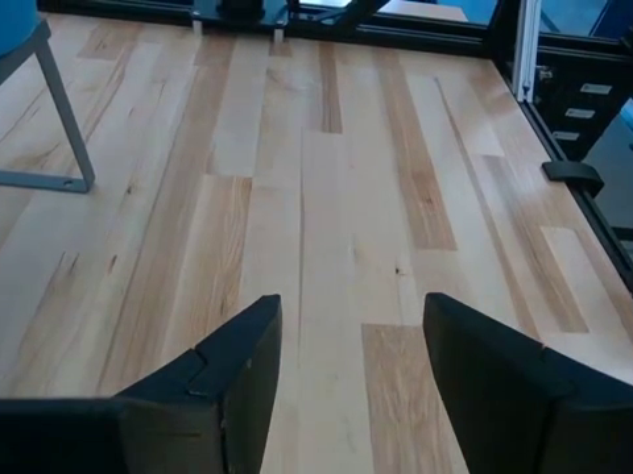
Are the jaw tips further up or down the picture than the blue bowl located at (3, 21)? Down.
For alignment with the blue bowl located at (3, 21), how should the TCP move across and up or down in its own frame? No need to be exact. 0.18 m to the left, 0.09 m up.
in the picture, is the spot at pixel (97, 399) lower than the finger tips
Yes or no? Yes.
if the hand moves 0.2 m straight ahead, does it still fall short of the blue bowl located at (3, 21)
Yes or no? No.
